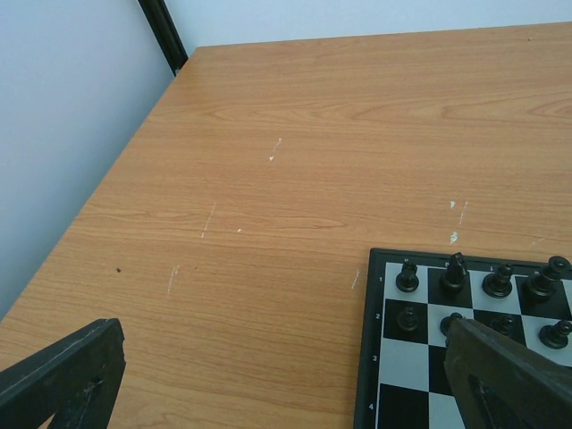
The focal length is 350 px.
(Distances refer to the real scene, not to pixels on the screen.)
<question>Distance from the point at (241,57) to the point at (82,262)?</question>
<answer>40.9 cm.</answer>
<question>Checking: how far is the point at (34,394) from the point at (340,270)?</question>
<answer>27.0 cm.</answer>
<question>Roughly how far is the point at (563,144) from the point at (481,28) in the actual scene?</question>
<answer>25.7 cm.</answer>
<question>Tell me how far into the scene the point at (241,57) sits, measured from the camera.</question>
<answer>58.7 cm.</answer>
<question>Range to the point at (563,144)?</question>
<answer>35.4 cm.</answer>
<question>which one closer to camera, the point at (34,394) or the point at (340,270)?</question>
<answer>The point at (34,394).</answer>
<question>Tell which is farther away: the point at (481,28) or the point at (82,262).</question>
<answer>The point at (481,28).</answer>
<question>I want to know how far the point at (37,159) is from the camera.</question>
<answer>43.3 cm.</answer>
